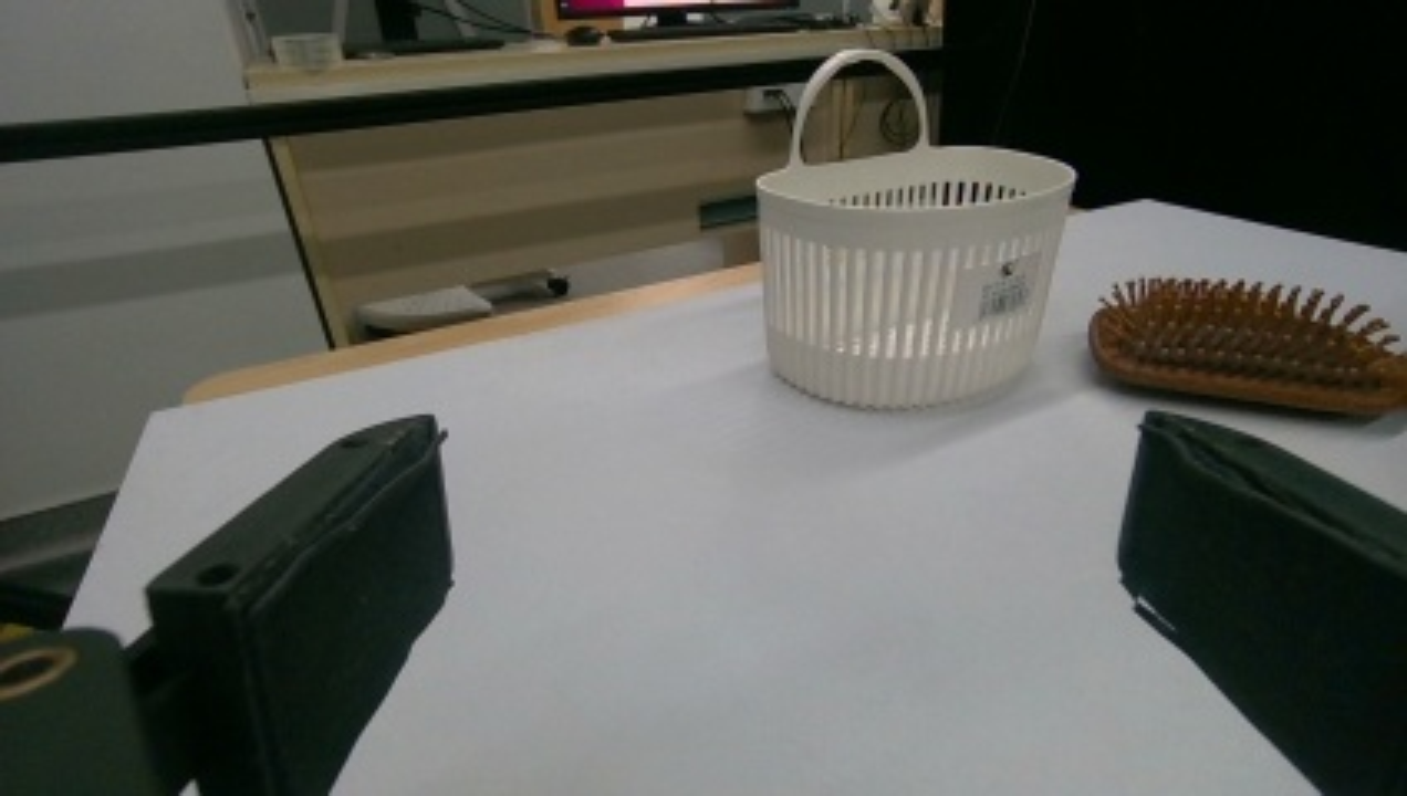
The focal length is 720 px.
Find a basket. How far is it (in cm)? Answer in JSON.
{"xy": [910, 237], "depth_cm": 30.3}
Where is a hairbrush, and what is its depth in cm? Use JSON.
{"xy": [1239, 339], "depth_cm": 34.1}
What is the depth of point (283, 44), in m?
1.182
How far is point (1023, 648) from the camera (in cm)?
22.2
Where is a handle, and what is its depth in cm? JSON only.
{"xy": [851, 58], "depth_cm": 36.7}
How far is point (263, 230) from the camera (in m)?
1.240
